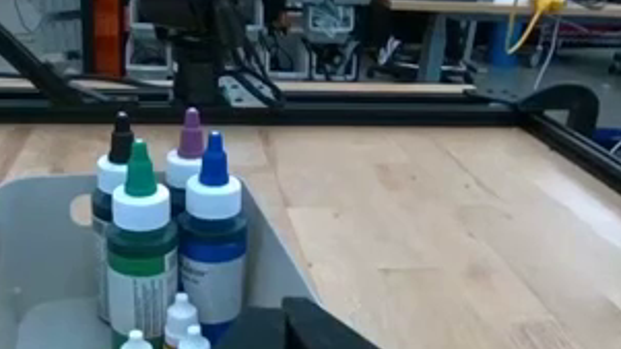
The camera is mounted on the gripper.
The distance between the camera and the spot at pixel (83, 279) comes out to 39.1 centimeters.
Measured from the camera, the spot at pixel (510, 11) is 214.2 centimeters away.
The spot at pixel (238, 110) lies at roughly 72.7 centimeters from the camera.
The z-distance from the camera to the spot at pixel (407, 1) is 211.6 centimeters.
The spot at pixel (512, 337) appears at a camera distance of 40.7 centimeters.
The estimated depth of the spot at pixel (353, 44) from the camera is 218.4 centimeters.
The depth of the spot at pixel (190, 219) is 31.8 centimeters.
